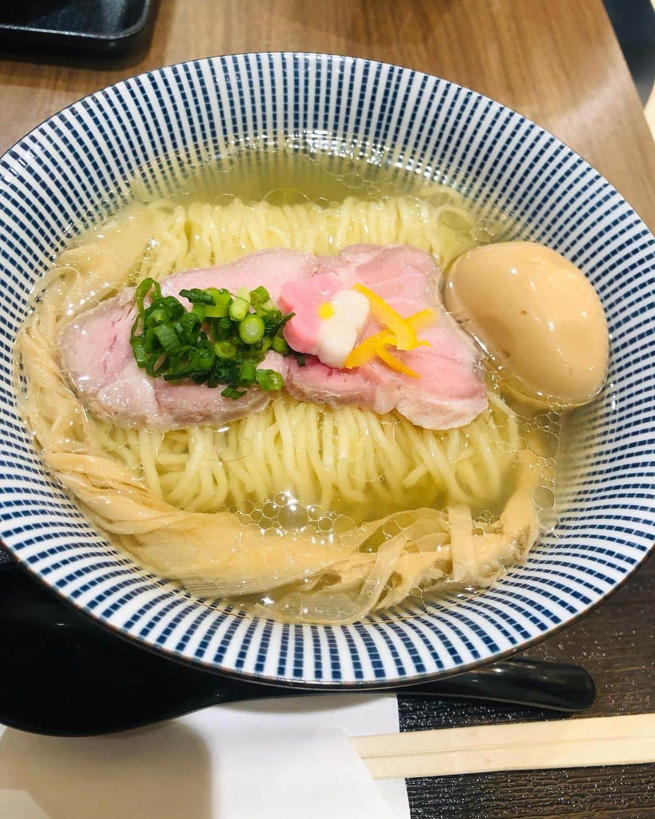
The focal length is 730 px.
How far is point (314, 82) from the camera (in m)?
0.25
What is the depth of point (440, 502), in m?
0.23
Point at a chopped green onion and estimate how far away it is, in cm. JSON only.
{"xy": [210, 337], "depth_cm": 21.3}
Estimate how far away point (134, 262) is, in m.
0.24
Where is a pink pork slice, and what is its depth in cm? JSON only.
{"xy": [156, 397], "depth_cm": 21.2}
